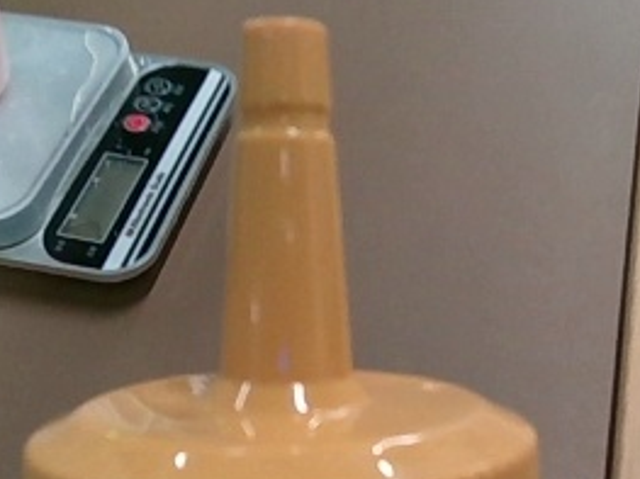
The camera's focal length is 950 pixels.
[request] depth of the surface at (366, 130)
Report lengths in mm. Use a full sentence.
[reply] The distance from the camera to the surface at (366, 130) comes out to 489 millimetres.
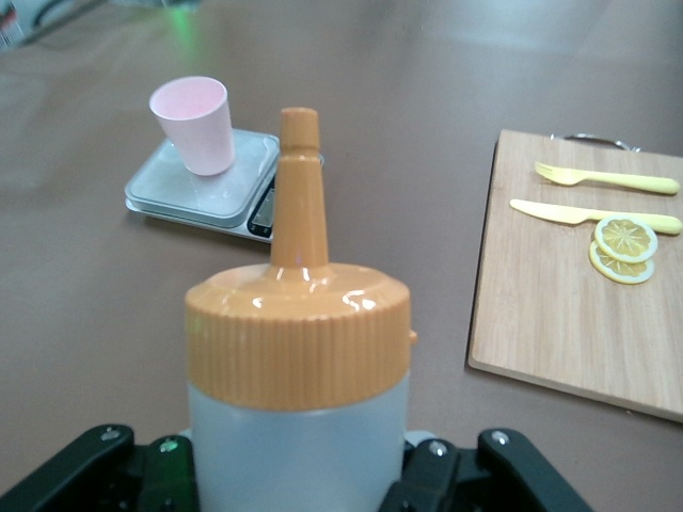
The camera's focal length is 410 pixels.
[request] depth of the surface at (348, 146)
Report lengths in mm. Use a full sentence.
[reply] The distance from the camera to the surface at (348, 146) comes out to 549 millimetres.
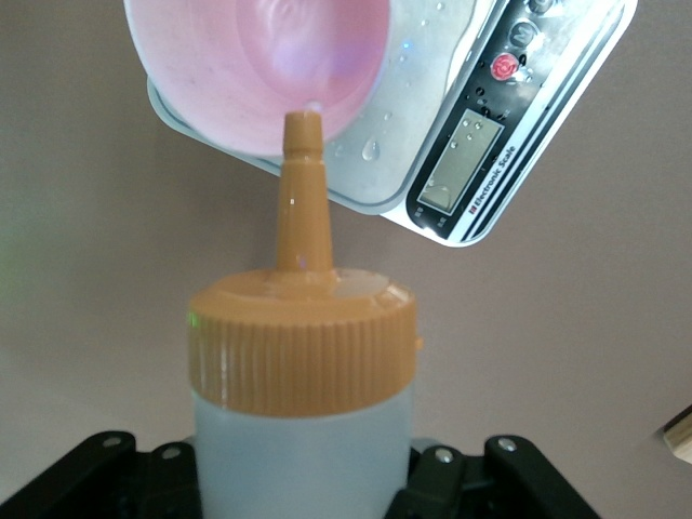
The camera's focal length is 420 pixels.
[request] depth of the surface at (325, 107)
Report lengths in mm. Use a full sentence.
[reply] The distance from the camera to the surface at (325, 107) comes out to 196 millimetres.
